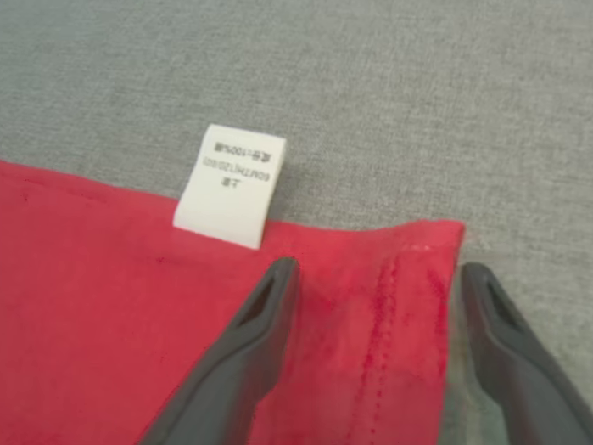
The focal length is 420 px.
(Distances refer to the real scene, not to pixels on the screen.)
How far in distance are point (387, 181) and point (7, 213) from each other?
12.3cm

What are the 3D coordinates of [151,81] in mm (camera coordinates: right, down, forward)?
(-55, -55, 179)

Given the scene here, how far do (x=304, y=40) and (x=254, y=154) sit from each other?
77mm

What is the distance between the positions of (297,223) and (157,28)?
130mm

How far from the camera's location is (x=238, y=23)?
0.616ft

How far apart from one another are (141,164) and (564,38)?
15.6 cm

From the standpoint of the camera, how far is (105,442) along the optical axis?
10.5 cm

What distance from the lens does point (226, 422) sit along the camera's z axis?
6.8cm

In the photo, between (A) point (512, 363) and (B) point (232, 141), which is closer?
(A) point (512, 363)

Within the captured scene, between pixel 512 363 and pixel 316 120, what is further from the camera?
pixel 316 120

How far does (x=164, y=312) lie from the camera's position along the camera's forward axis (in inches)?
4.70

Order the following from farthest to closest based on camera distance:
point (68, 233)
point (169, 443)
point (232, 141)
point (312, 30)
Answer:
1. point (312, 30)
2. point (68, 233)
3. point (232, 141)
4. point (169, 443)

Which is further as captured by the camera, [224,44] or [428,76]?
[224,44]

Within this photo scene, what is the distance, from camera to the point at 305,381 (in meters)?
0.097

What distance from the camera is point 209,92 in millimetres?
166

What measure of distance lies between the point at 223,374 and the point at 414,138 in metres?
0.092

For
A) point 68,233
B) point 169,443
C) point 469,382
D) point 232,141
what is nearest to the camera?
point 169,443

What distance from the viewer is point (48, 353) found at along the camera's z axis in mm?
122

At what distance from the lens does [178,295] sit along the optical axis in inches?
4.76

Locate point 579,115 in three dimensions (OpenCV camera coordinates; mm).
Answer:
(89, -35, 118)

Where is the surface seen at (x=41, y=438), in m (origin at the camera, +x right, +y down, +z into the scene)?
(-0.062, 0.053, 0.110)

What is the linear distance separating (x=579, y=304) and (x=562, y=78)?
82 millimetres

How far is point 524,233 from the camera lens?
0.103 metres
